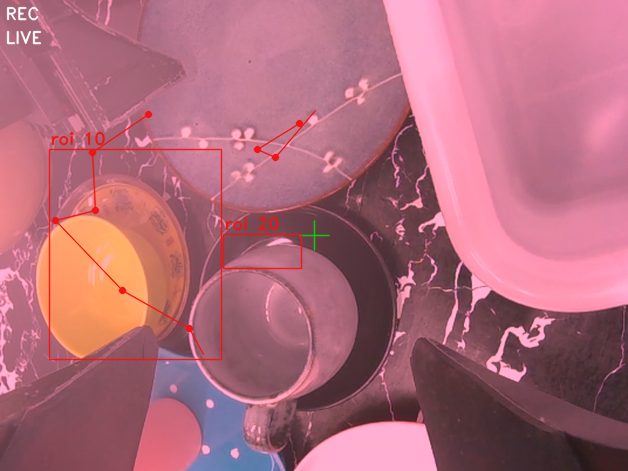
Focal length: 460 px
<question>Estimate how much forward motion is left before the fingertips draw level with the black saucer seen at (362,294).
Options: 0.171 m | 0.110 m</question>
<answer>0.110 m</answer>
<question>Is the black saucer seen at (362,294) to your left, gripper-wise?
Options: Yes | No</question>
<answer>No</answer>
